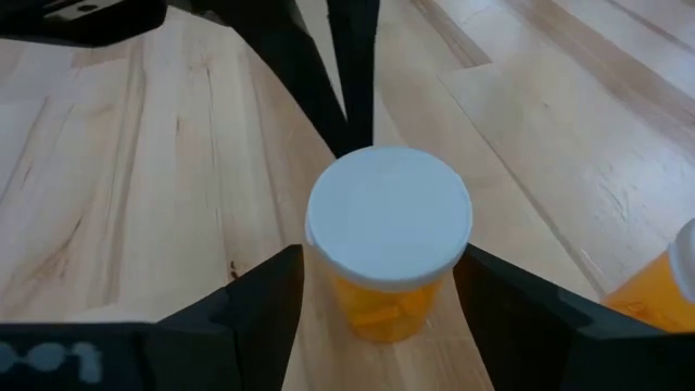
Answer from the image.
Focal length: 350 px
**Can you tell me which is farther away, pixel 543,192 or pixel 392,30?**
pixel 392,30

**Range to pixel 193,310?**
6.5 cm

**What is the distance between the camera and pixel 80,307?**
15.2 cm

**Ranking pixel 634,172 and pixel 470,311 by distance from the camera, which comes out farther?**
pixel 634,172

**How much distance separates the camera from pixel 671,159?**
18.3 cm

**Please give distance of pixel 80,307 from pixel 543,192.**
22.1 cm

